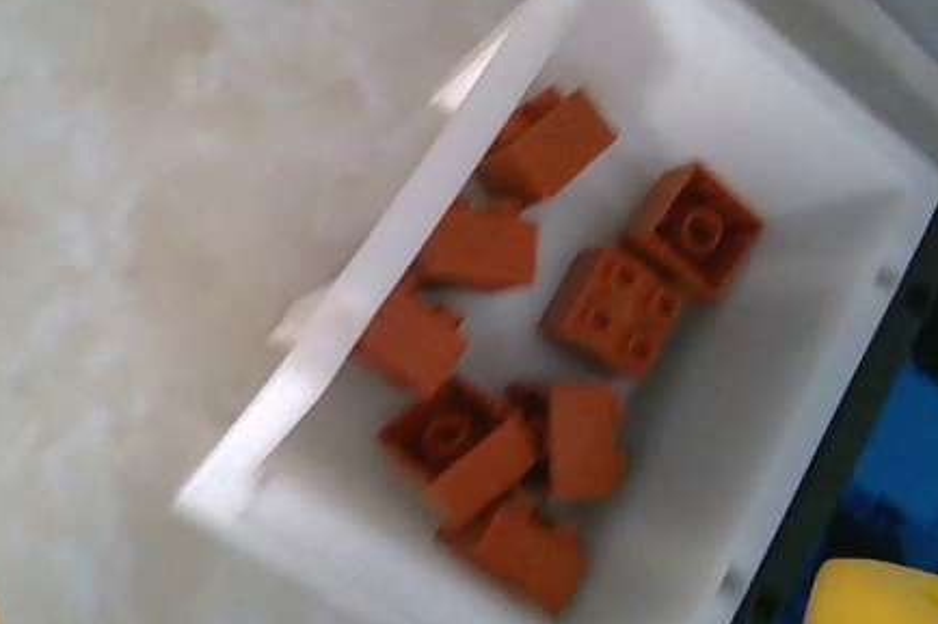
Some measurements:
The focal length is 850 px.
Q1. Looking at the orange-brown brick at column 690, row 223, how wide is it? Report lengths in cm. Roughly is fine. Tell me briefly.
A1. Maybe 4cm.

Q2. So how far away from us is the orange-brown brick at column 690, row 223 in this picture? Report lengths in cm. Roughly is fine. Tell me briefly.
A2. Depth: 27cm.

